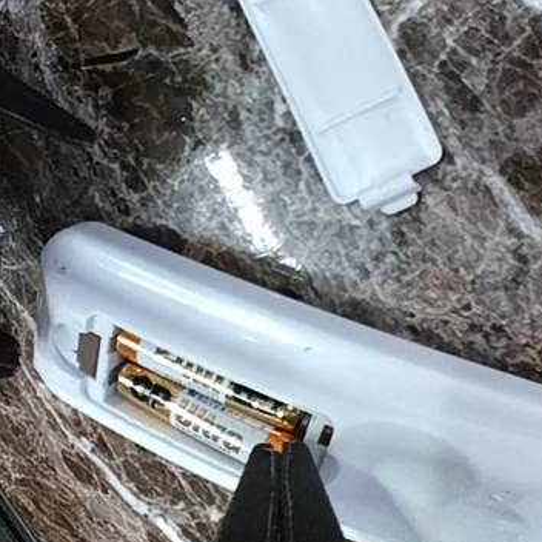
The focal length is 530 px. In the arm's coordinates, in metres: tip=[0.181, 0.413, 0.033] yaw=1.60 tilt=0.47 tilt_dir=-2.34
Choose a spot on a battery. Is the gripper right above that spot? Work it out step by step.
Battery: pixel (196, 414)
Spot straight below the gripper: (314, 411)
Gap right in the picture ≈ -0.020 m
Gap up in the picture ≈ 0.006 m
Picture right, in the arm's axes = (cos(yaw), sin(yaw)) = (cos(1.60), sin(1.60)) = (-0.029, 1.000)
Picture up, in the arm's axes = (-sin(yaw), cos(yaw)) = (-1.000, -0.029)
Move = gap right × picture right + gap up × picture up = -0.020 × (-0.029, 1.000) + 0.006 × (-1.000, -0.029) = (-0.005, -0.020) m
Goal = tip + move = (0.181, 0.413) + (-0.005, -0.020) = (0.176, 0.393) m
Distance to move = √((-0.005)² + (-0.020)²) = 0.021 m
Lined up (within 0.02 m)? 0.021 ≥ 0.02, so no
